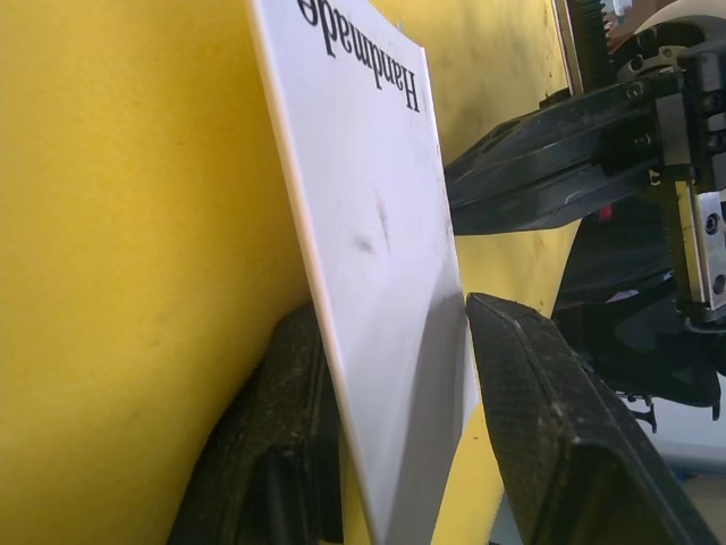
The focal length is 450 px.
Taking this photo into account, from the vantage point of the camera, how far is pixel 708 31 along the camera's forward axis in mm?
125

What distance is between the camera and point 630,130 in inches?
4.63

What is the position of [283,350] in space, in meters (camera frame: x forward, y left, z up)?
(0.072, 0.013, -0.013)

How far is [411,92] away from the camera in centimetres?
10.0

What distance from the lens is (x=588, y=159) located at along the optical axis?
0.116 m

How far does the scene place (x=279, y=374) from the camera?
0.223 feet

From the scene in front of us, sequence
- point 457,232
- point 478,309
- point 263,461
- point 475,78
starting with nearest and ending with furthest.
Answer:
1. point 263,461
2. point 478,309
3. point 457,232
4. point 475,78

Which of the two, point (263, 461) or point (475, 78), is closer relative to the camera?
point (263, 461)

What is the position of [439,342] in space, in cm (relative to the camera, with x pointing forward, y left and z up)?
(9.1, -1.5, -1.5)

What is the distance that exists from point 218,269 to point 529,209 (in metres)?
0.082

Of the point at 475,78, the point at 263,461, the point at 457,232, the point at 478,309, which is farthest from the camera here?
the point at 475,78

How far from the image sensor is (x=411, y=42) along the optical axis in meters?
0.104

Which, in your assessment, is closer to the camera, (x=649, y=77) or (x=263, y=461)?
(x=263, y=461)

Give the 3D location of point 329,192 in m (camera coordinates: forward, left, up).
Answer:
(0.060, 0.004, 0.010)

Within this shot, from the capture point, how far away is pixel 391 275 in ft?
0.244

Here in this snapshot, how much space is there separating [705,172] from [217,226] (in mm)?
133

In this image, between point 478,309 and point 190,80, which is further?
point 478,309

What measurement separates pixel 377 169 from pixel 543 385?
1.66 inches

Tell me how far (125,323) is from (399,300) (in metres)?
0.041

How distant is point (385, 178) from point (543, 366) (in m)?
0.040

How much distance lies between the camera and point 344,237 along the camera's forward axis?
0.203 ft

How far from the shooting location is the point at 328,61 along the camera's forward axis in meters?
0.066
